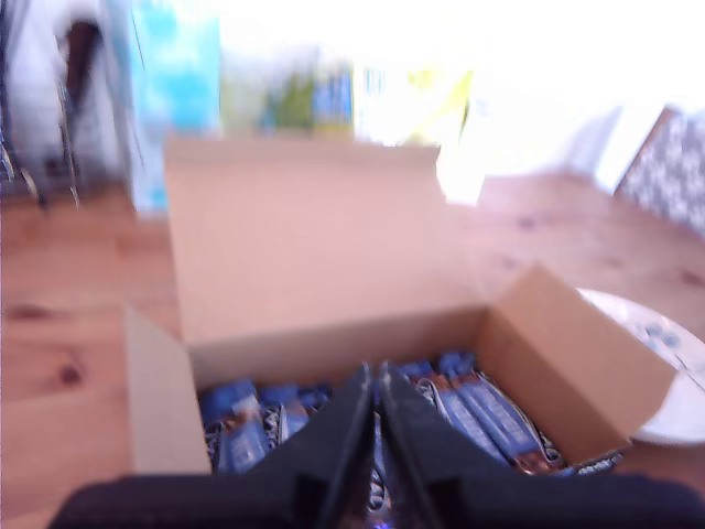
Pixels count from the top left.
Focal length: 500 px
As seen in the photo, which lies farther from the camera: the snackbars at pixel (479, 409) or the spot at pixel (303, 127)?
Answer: The spot at pixel (303, 127).
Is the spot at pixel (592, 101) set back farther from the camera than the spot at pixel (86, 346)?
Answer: Yes.
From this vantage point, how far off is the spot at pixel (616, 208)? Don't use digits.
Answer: Eighty-five centimetres.
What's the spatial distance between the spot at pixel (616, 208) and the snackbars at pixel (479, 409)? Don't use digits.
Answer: Sixty-four centimetres.
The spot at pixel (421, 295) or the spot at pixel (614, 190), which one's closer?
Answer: The spot at pixel (421, 295).
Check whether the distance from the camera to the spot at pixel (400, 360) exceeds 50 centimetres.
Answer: No.
